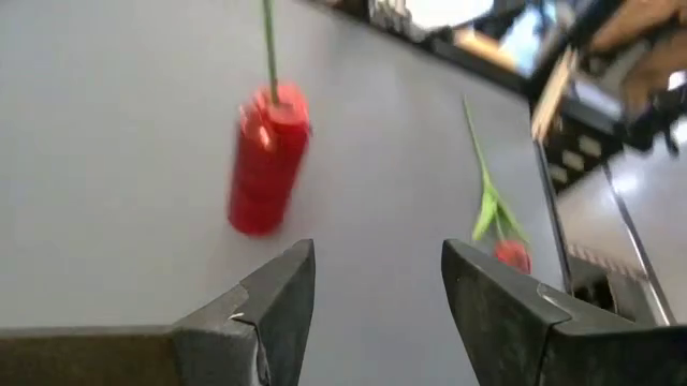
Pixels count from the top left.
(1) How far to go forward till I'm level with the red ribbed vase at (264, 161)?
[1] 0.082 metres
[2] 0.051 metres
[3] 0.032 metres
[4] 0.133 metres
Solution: [4] 0.133 metres
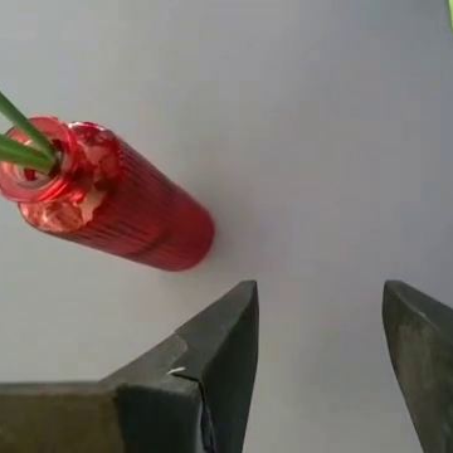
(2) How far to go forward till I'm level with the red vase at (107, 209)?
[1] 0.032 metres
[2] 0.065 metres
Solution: [2] 0.065 metres
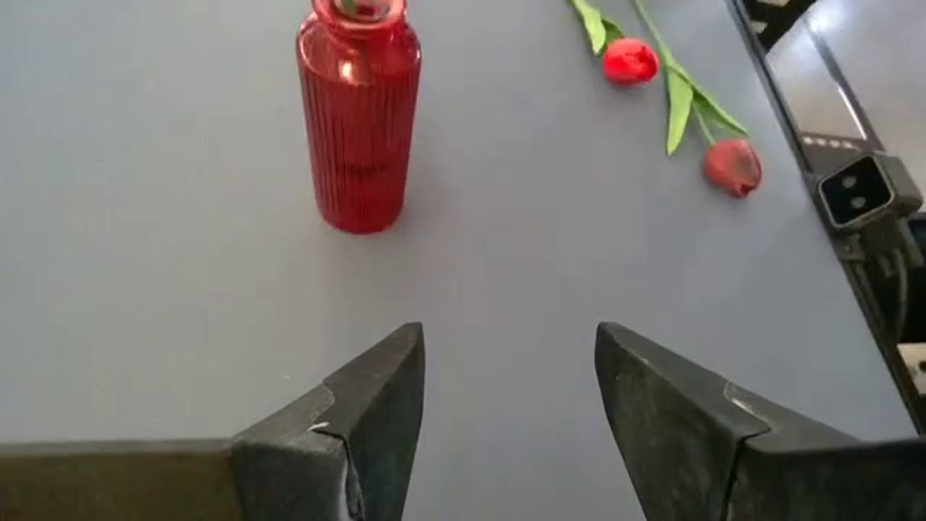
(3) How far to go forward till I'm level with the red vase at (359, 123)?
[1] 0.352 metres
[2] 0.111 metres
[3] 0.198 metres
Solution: [2] 0.111 metres
